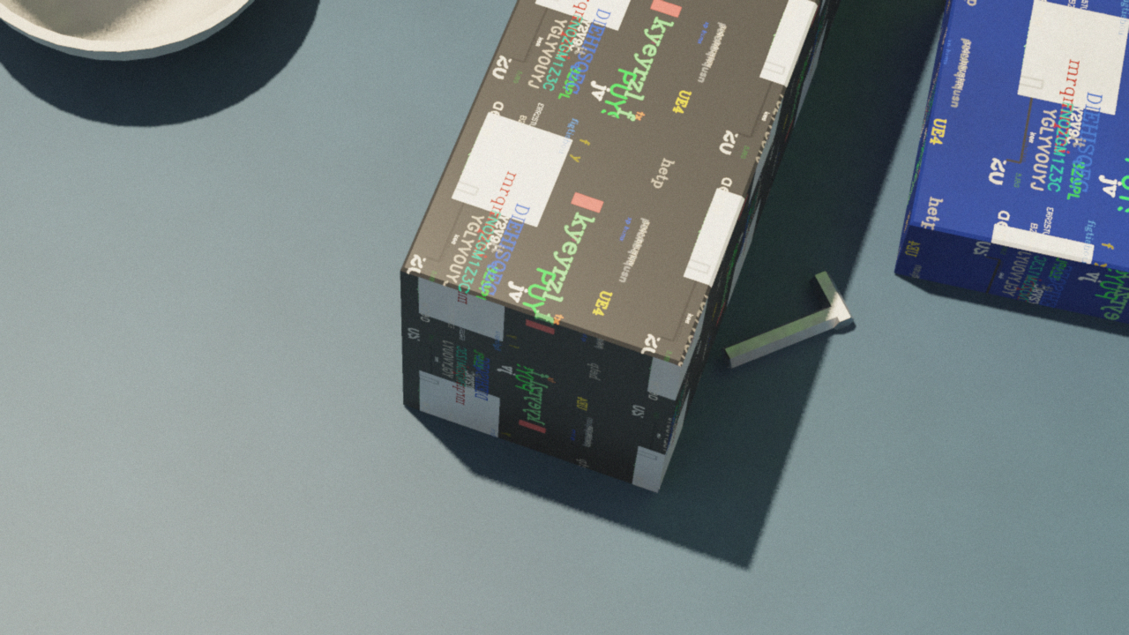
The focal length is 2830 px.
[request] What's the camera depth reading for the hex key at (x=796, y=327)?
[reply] Roughly 733 millimeters
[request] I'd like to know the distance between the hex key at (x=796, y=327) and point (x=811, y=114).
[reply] Roughly 68 millimeters
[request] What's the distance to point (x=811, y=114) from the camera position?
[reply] Roughly 768 millimeters
